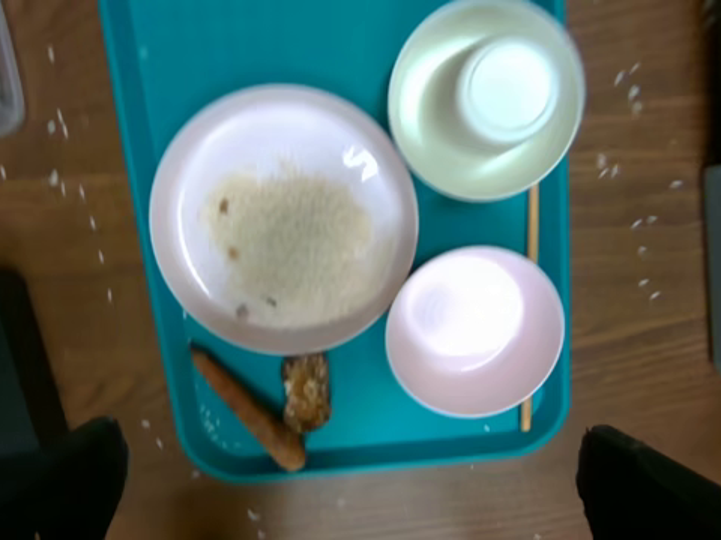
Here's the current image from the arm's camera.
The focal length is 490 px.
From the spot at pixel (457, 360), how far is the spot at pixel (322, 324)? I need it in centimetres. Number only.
10.7

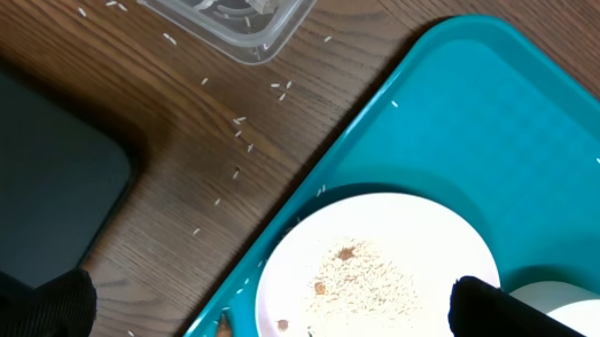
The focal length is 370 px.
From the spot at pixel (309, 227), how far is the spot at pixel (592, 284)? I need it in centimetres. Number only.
24.4

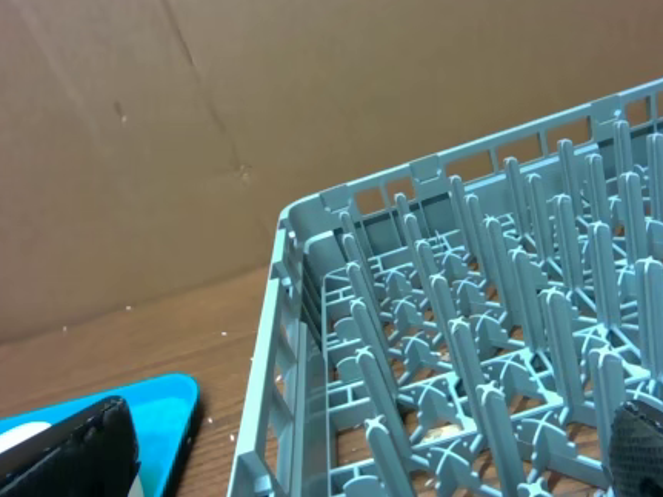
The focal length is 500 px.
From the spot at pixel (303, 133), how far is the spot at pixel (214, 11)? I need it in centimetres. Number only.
15.5

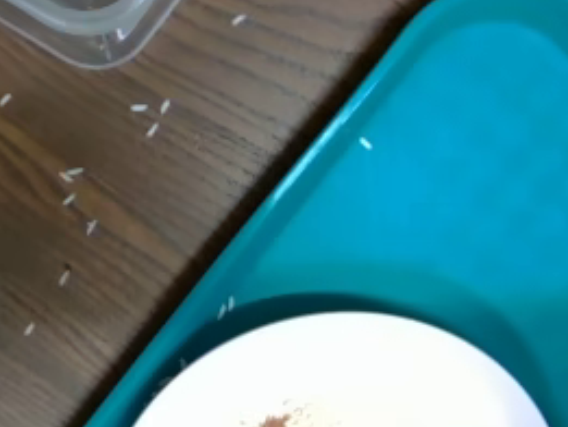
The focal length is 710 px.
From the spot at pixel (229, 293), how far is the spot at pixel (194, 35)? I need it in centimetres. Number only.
10.0

